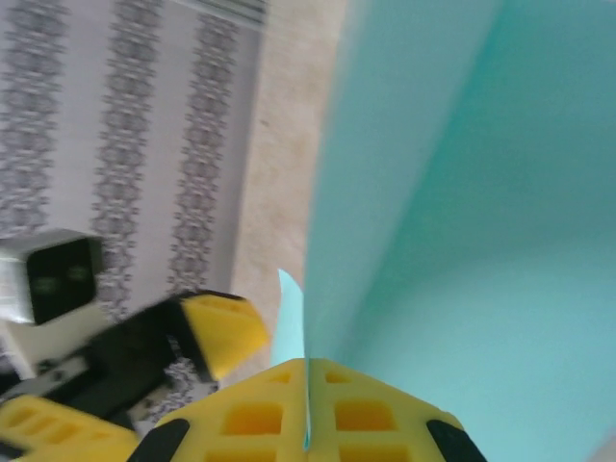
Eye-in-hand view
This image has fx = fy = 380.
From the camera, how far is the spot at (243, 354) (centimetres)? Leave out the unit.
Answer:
22.5
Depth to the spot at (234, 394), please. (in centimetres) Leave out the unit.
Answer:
7.2
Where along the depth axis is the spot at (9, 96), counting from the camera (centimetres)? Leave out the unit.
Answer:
54.0
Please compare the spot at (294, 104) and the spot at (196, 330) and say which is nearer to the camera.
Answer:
spot at (196, 330)
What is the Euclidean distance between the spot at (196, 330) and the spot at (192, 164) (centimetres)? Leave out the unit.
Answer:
47.9
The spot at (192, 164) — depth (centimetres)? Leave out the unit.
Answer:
65.8
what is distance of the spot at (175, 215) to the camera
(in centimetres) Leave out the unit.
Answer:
66.2
